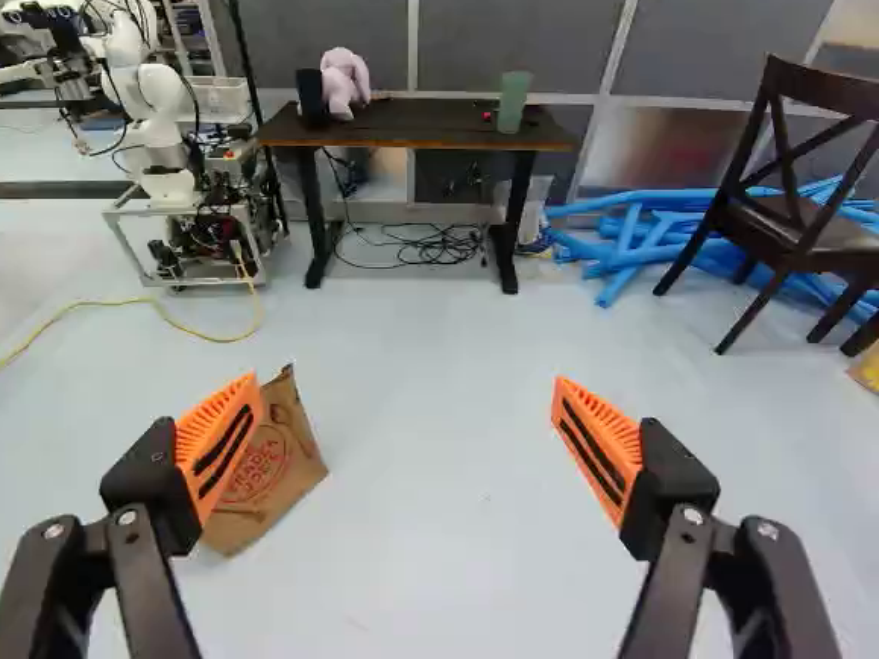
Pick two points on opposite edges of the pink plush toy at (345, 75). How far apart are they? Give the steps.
Physical size ~ 26.9 cm
Edge pixels: (342, 48), (350, 119)
Size in the image = sqrt((350 - 342)**2 + (119 - 48)**2) = 71 px
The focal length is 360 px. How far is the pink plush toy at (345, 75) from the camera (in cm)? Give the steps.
Distance = focal length * physical size / size in the image = 360 * 26.9 / 71 = 136.4 cm
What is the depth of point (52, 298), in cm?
155.8
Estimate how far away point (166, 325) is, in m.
1.430
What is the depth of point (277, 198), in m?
1.730
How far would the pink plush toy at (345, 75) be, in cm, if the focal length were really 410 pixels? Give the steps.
Distance = focal length * physical size / size in the image = 410 * 26.9 / 71 = 155.3 cm
